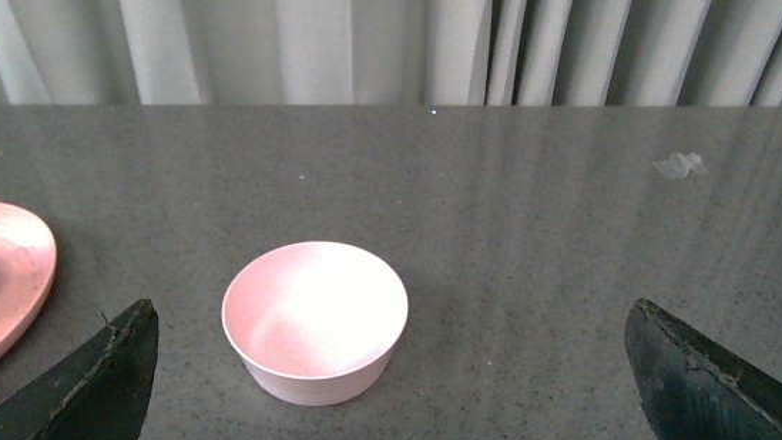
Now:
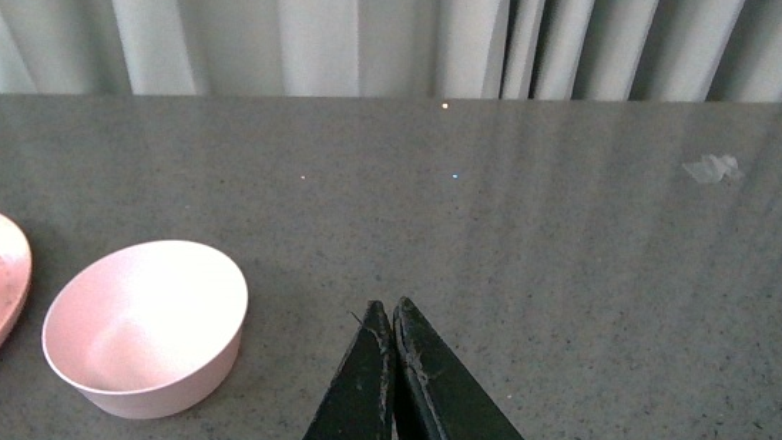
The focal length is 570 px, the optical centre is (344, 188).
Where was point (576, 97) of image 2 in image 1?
[556, 103]
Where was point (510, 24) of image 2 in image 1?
[493, 35]
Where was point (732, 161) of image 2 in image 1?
[698, 158]
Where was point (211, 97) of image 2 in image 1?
[215, 106]
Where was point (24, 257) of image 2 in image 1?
[49, 248]
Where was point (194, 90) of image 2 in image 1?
[199, 100]
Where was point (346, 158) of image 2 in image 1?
[342, 159]
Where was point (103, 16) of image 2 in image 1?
[113, 31]
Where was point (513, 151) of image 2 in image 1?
[497, 151]
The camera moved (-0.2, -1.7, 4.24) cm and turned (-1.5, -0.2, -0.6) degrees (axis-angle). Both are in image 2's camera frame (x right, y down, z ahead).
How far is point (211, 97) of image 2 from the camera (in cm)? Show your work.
Same point in image 1: (215, 106)
Lens distortion: small
With the camera's turn undone = (215, 106) rotated by (1.5, 0.2, 0.6) degrees = (218, 89)
Disparity in y = 89 - 97 = -8 px, too small to triangulate
Estimated depth ≈ 69.2 cm
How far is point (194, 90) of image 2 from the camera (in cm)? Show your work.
Same point in image 1: (199, 100)
Lens distortion: small
With the camera's turn undone = (199, 100) rotated by (1.5, 0.2, 0.6) degrees = (201, 83)
Disparity in x = 201 - 194 = 7 px, too small to triangulate
Estimated depth ≈ 69.5 cm
